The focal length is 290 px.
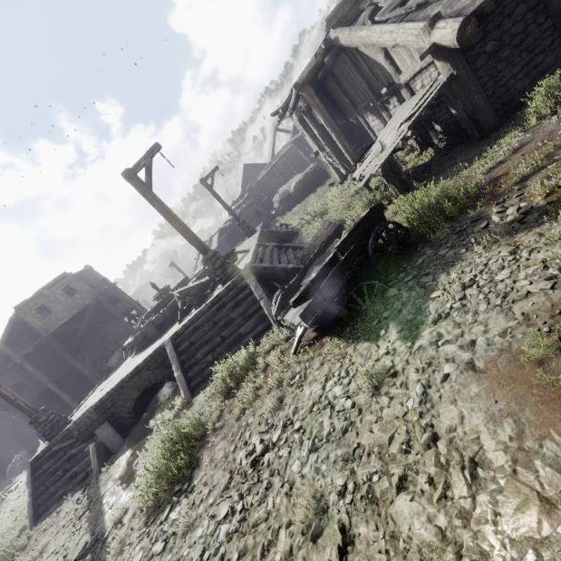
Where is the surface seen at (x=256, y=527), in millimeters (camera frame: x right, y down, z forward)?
(-308, 3076, 3658)

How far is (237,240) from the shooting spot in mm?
32160

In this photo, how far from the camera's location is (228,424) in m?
5.99

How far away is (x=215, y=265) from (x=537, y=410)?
867cm

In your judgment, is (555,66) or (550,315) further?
(555,66)

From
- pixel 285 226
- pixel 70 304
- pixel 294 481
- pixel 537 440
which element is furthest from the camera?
pixel 70 304

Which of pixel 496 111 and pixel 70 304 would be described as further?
pixel 70 304

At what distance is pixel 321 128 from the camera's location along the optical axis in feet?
47.6

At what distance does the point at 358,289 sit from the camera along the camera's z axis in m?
5.96

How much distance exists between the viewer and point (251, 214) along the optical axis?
107 feet

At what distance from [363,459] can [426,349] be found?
1.59m

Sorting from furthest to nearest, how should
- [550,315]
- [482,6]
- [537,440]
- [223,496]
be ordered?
1. [482,6]
2. [223,496]
3. [550,315]
4. [537,440]

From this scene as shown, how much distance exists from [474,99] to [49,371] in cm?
3400

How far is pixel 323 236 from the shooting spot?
7660 mm

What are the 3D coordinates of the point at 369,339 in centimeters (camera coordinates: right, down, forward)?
(148, 98, 486)

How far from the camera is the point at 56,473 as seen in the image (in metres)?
10.7

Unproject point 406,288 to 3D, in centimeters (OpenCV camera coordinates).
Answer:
(224, 14, 519)

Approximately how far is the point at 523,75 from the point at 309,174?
19.8 metres

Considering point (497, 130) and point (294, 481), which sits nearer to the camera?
point (294, 481)

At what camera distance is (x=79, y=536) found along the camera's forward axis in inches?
279

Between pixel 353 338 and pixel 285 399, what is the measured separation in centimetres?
163

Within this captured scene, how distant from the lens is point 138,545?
511 cm

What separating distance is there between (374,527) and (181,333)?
8.22 metres
